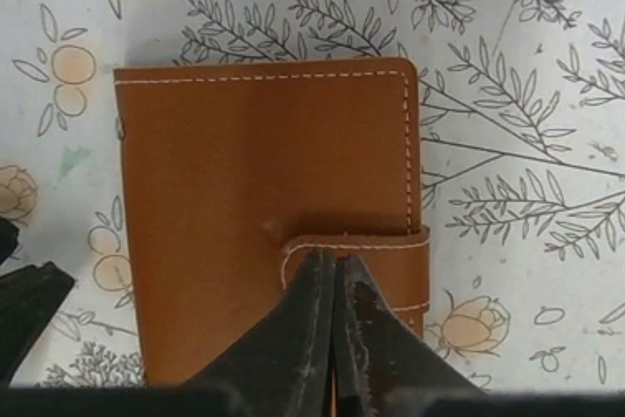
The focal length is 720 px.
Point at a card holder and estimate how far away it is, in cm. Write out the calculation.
Position in the image: (271, 148)
Edge pixels: (128, 227), (418, 208)
Span in the image = √((418 − 128)² + (227 − 208)²) = 291 px
Actual span ≈ 7.7 cm
Distance from the camera = focal length × actual span ÷ span in the image = 720 × 7.7 ÷ 291 = 19.1 cm
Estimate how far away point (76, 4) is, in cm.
19.4
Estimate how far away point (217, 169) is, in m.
0.183
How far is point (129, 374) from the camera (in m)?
0.216
